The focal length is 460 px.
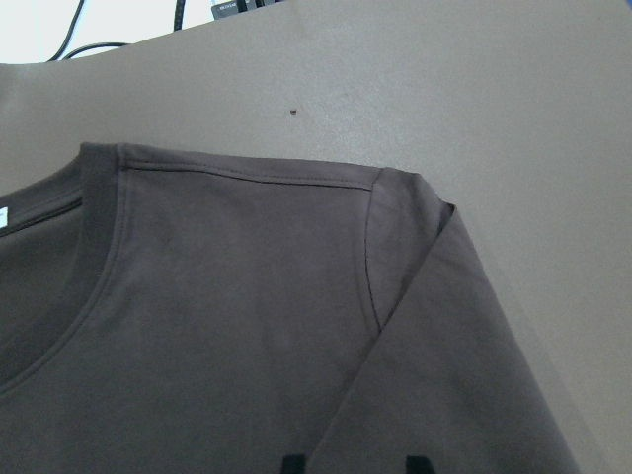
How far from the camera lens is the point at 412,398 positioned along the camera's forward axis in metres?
0.188

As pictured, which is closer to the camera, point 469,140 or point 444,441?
point 444,441

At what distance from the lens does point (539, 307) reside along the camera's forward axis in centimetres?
20.7

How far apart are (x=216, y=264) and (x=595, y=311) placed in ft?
0.573

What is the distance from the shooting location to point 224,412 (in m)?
0.190

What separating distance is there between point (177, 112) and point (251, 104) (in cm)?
4.0

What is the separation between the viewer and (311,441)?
0.185 metres

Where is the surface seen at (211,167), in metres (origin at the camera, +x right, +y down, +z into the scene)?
(-0.054, -0.035, 0.233)

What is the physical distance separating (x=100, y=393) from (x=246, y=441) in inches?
2.61

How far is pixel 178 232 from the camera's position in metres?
0.220

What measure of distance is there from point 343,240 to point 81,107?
16.2 centimetres

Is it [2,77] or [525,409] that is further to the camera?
[2,77]

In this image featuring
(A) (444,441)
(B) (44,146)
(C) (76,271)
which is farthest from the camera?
(B) (44,146)

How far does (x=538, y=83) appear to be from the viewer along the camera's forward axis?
0.254 metres

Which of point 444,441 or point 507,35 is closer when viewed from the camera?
point 444,441

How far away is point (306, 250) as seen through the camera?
21.6cm

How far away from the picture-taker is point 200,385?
19.4 centimetres

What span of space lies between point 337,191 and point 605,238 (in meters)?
0.131

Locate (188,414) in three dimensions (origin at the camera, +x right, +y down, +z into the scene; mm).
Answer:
(-54, 75, 190)

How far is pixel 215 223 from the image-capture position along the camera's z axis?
0.222 meters

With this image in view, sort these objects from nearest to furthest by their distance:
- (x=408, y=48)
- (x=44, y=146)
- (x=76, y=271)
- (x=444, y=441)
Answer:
(x=444, y=441), (x=76, y=271), (x=44, y=146), (x=408, y=48)

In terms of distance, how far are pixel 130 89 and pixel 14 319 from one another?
5.24 inches

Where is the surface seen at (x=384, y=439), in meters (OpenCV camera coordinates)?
(0.027, 0.082, 0.183)
